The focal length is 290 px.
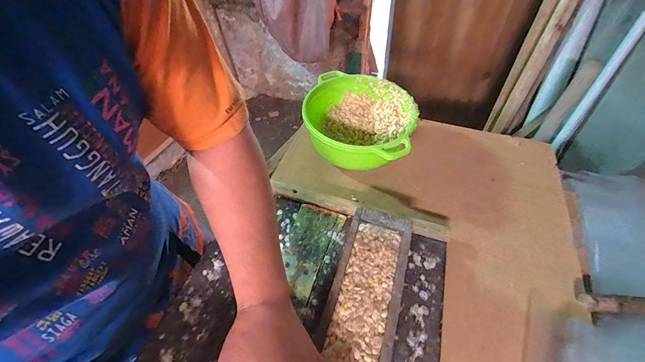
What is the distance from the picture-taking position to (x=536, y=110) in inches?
43.36

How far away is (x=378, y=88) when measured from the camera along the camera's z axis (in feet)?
1.938

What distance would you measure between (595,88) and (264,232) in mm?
1073

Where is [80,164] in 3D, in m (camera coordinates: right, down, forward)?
(-0.165, -0.011, 0.197)

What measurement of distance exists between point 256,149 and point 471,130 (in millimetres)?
501

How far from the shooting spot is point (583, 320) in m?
0.385

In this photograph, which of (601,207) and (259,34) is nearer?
(601,207)

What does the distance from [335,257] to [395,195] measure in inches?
6.86

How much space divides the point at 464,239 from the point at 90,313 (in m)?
0.488

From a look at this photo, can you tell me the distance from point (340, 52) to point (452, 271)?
64.24 inches

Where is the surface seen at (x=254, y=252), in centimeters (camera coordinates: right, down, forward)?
(-7.2, 7.5, 30.4)

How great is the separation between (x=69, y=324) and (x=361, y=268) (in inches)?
11.76

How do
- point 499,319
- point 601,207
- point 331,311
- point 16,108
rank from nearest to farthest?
point 16,108 → point 331,311 → point 499,319 → point 601,207

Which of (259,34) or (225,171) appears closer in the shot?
(225,171)

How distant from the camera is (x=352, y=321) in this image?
341mm

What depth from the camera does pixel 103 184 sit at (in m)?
0.221

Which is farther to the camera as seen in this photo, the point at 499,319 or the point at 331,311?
the point at 499,319

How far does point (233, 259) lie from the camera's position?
12.12 inches

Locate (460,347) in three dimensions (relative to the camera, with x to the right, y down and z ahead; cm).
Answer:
(18.1, 21.8, 37.9)

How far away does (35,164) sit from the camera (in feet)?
0.562

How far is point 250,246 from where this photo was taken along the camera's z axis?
0.995ft

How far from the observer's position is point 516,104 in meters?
1.159

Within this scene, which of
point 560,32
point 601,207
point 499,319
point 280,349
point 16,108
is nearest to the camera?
point 16,108
